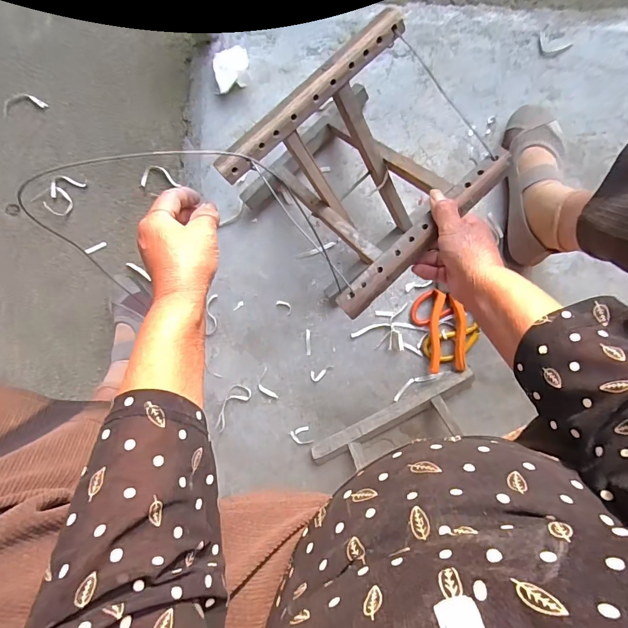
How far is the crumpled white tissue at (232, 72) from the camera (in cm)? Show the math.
Edge pixels: (227, 48), (227, 93)
Physical span: about 6.7 cm
Apparent span = 93 - 48 = 45 px
Focal length: about 400 px
Depth = focal length * physical span / apparent span = 400 * 6.7 / 45 = 59.6 cm
